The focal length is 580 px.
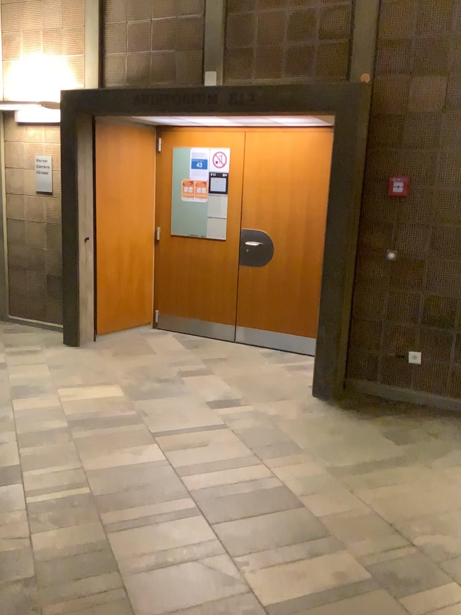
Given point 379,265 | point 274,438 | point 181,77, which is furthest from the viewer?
point 181,77

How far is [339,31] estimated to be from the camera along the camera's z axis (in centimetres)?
416

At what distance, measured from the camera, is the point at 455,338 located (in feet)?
13.7

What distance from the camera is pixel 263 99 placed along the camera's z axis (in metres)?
4.19

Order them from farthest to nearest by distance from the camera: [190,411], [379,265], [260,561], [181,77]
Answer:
[181,77] > [379,265] > [190,411] > [260,561]

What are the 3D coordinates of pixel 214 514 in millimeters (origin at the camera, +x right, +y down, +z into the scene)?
(-75, 969, 2702)

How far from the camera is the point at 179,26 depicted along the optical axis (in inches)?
186

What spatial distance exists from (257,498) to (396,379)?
6.42 feet

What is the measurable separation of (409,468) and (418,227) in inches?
70.2

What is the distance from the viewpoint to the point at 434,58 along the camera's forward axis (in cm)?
390

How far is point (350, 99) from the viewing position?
3.95 meters

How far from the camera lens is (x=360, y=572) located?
2352mm

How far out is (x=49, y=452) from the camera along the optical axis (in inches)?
127

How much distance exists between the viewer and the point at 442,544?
2.56 meters

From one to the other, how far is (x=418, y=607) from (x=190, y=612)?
2.80ft

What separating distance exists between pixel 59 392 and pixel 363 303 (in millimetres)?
2352

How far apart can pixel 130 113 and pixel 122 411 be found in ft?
8.13

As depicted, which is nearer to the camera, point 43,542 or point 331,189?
point 43,542

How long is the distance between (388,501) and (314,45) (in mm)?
3230

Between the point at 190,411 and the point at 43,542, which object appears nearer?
the point at 43,542

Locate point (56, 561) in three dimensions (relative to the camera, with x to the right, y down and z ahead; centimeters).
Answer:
(-69, 101, 232)

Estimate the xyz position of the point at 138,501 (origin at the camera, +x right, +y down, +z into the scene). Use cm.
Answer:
(-44, 93, 277)
